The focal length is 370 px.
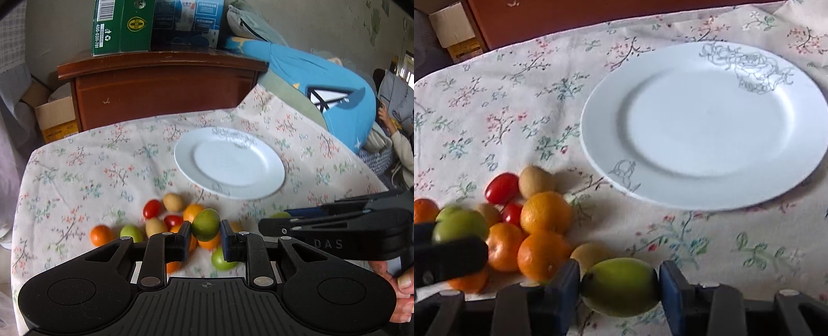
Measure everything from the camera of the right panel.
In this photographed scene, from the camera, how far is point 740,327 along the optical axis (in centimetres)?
7.3

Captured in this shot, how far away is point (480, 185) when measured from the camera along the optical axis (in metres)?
0.302

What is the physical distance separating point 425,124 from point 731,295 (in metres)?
0.414

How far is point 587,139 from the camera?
0.940 feet

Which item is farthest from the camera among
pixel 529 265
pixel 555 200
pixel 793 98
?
pixel 793 98

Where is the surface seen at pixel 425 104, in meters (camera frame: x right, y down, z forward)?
(-0.256, -0.086, 0.430)

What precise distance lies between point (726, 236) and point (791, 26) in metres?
0.277

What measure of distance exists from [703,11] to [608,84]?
0.557 feet

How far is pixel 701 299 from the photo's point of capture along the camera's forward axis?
0.099 metres

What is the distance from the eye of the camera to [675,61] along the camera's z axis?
0.348 meters

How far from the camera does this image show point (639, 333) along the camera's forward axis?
190 mm

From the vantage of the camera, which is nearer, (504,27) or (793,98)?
(793,98)

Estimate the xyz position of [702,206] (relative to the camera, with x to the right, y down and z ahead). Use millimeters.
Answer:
(51, 24, 226)

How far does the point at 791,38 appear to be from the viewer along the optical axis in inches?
13.89

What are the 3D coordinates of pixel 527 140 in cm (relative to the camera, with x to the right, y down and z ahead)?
(-8.4, -2.5, 32.4)

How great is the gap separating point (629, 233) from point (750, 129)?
12.7cm

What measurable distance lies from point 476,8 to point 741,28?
12.77 inches

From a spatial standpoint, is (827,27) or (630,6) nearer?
(827,27)

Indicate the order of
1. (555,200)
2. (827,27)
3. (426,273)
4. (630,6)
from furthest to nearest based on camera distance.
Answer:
(630,6) > (827,27) > (555,200) > (426,273)

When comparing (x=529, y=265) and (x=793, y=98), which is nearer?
(x=529, y=265)

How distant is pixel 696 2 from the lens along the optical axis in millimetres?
400

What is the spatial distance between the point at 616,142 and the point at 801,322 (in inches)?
8.93

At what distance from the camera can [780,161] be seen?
243 mm
